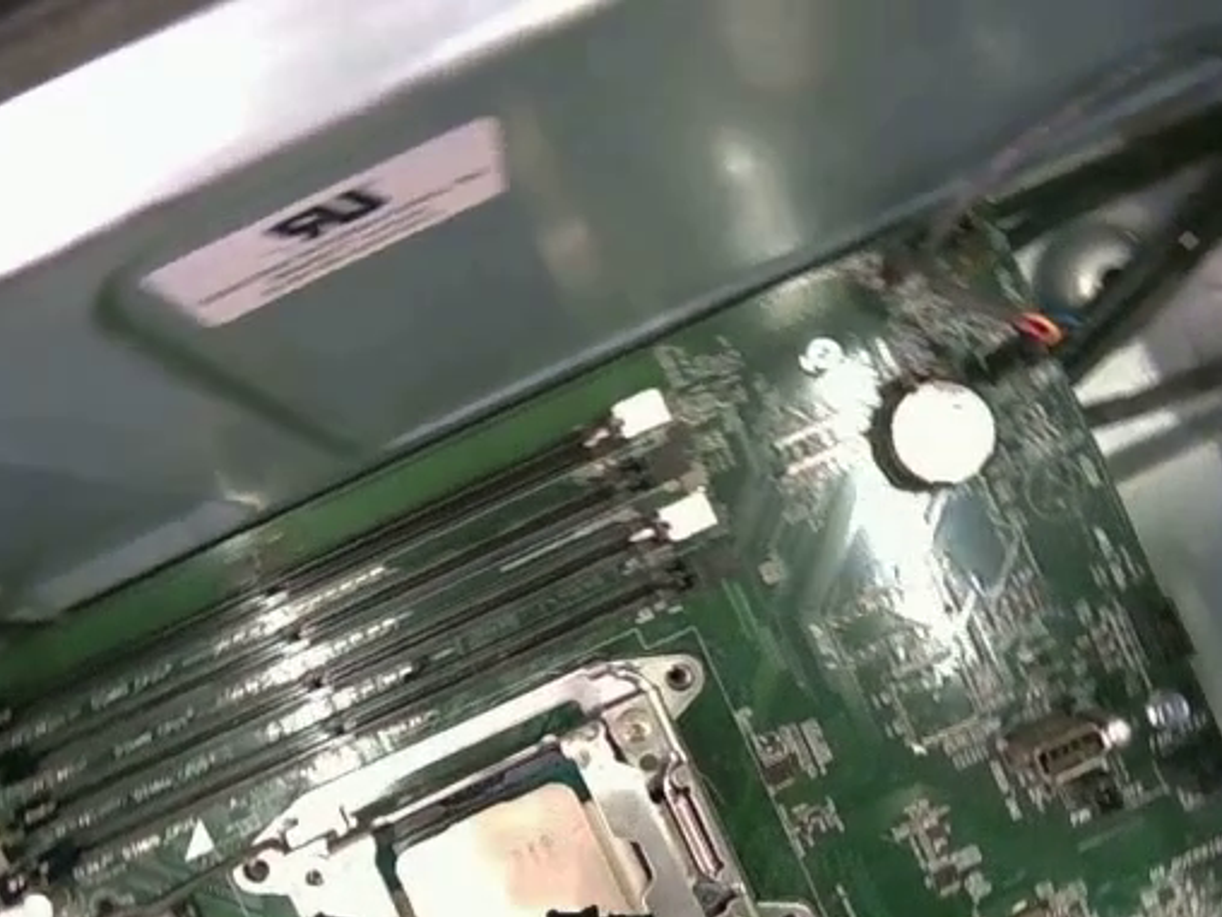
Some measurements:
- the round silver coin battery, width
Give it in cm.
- 2.0 cm
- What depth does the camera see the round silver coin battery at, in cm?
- 18.6 cm
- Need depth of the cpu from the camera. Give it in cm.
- 18.7 cm
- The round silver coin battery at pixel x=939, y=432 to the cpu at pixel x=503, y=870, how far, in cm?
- 12.1 cm
